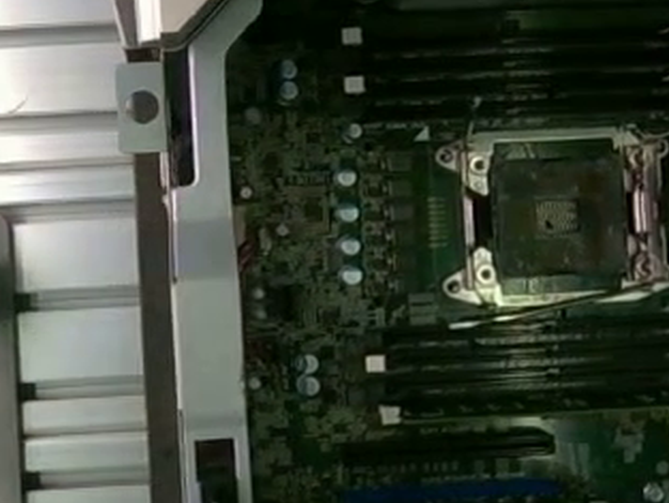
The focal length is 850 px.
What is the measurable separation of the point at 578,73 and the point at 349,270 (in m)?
0.132

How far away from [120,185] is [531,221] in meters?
0.179

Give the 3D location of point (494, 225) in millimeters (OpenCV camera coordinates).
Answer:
(67, -11, 378)

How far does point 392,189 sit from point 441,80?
0.053 metres

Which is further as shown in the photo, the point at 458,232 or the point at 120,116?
the point at 458,232

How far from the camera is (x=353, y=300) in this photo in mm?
367

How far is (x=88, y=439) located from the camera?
1.199 ft

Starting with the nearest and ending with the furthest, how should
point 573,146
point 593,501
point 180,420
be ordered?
point 180,420 < point 593,501 < point 573,146

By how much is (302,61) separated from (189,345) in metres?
0.189

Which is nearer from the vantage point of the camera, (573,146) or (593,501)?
(593,501)

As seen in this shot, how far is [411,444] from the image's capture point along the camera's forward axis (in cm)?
36.9

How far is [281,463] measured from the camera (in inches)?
14.20

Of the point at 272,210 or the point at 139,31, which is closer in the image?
the point at 139,31

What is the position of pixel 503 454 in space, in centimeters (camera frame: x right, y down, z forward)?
(7.0, 8.6, 37.7)

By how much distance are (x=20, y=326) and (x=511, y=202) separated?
221 mm

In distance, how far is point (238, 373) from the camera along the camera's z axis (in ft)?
0.686

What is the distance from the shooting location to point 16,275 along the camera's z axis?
1.186 feet

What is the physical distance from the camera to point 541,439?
38.1cm

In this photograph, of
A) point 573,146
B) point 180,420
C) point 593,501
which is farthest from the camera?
point 573,146

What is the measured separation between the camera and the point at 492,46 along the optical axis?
38.0cm

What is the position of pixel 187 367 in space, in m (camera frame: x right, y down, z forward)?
(-0.036, 0.028, 0.207)

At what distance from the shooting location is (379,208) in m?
0.370

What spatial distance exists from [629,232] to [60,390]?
0.257 meters
